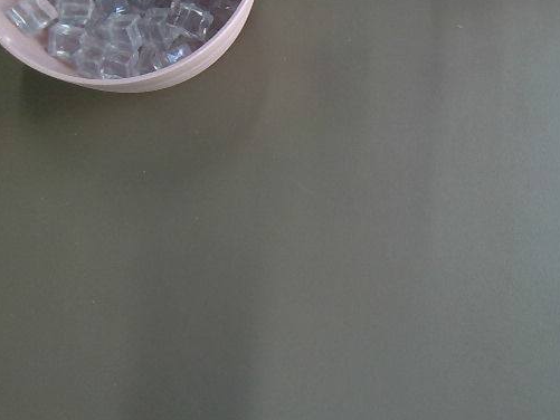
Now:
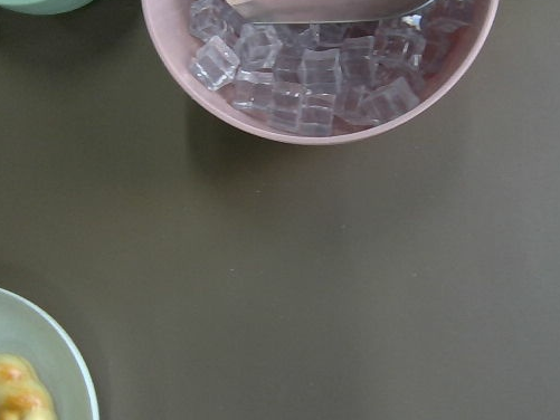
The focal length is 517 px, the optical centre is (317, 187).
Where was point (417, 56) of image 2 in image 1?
[205, 28]
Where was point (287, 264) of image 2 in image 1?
[90, 200]
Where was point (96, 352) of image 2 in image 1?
out of view
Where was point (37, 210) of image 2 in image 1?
out of view
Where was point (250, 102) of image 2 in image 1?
[63, 51]
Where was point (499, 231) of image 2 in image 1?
[276, 191]
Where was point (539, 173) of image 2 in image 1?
[317, 146]
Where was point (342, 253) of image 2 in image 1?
[140, 195]
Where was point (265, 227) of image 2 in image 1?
[75, 166]
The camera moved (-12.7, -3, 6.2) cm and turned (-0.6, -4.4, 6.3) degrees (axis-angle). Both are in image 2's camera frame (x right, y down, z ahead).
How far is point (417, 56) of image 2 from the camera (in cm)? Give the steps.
Same point in image 1: (205, 28)
Lens distortion: small
With the camera's turn undone = (205, 28) rotated by (0.6, 4.4, -6.3) degrees = (229, 35)
Disparity in x = 229 − 417 = -188 px
Pixels from centre = 229 − 317 = -88 px
Depth = (focal length × move right − pixels from centre × move ahead) ÷ disparity = (517 × (-12.7) − (-88) × 6.2) ÷ (-188) = (-6565.9 − (-545.6)) ÷ (-188) = -6020.3 ÷ (-188) = 32.0 cm
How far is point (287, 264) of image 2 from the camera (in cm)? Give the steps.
Same point in image 1: (90, 200)
Lens distortion: small
With the camera's turn undone = (90, 200) rotated by (0.6, 4.4, -6.3) degrees = (138, 216)
Disparity in x = 138 − 287 = -149 px
Pixels from centre = 138 − 317 = -179 px
Depth = (focal length × move right − pixels from centre × move ahead) ÷ disparity = (517 × (-12.7) − (-179) × 6.2) ÷ (-149) = (-6565.9 − (-1109.8)) ÷ (-149) = -5456.1 ÷ (-149) = 36.6 cm
